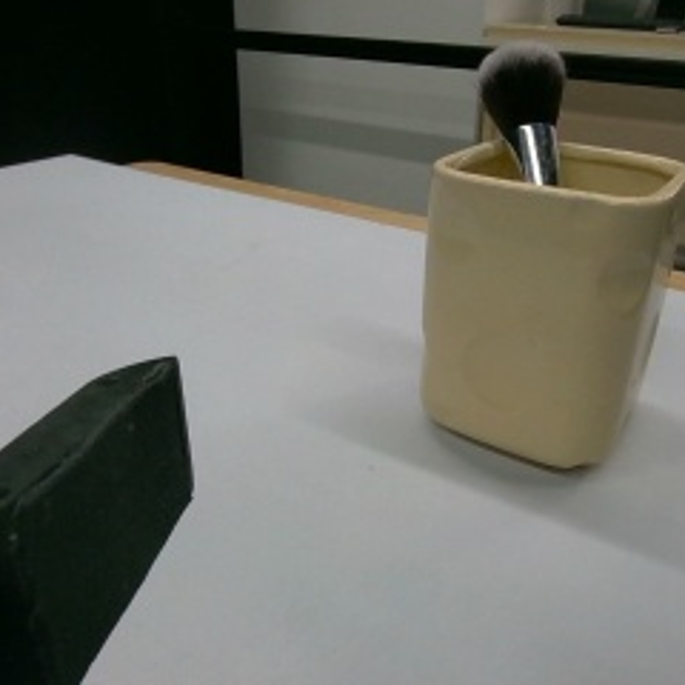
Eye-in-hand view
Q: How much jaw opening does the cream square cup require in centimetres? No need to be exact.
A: 8 cm
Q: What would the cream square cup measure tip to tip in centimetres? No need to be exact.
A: 13 cm
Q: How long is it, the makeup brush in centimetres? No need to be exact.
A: 5 cm
